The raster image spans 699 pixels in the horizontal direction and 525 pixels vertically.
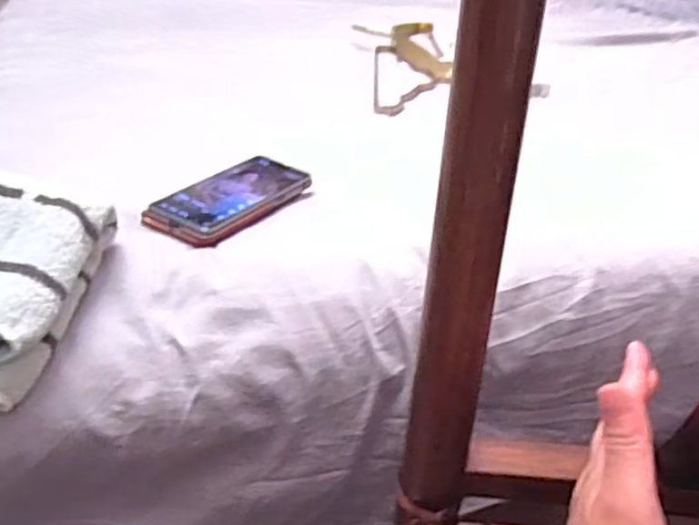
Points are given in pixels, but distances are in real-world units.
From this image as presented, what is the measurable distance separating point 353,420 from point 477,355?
0.19 metres

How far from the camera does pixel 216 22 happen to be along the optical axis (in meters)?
1.34

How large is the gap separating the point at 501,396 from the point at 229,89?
0.65 metres

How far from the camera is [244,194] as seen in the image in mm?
616

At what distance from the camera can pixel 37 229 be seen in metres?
0.47

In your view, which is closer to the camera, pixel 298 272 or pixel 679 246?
pixel 298 272

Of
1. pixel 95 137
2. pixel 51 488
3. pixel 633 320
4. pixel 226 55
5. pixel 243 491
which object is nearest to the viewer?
pixel 51 488

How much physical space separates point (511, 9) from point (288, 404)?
1.079 feet

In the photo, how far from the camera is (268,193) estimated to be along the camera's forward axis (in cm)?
62.1

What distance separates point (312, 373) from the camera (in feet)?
1.65

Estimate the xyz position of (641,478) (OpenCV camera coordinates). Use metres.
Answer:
(0.127, 0.094, 0.286)

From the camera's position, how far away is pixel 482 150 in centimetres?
29.1

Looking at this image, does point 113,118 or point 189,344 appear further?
point 113,118

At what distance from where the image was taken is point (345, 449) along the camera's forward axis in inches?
20.27

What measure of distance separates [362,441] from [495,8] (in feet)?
1.16

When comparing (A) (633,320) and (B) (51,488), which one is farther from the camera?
(A) (633,320)

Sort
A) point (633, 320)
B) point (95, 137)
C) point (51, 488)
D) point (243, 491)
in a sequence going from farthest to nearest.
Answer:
1. point (95, 137)
2. point (633, 320)
3. point (243, 491)
4. point (51, 488)

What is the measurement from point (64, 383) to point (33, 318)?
51 mm

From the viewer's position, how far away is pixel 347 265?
1.822 feet

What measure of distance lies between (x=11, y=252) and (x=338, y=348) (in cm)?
24.4

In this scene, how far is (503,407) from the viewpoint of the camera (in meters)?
0.56

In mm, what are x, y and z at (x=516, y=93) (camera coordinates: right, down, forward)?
(72, -72, 282)

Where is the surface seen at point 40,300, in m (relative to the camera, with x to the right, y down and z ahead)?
(-0.202, 0.025, 0.430)
